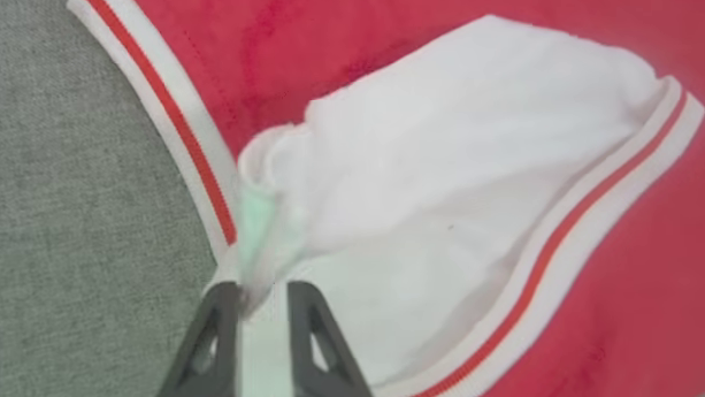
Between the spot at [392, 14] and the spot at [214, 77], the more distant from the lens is the spot at [392, 14].
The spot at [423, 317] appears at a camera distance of 148 mm.
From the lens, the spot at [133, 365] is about 144 mm away.
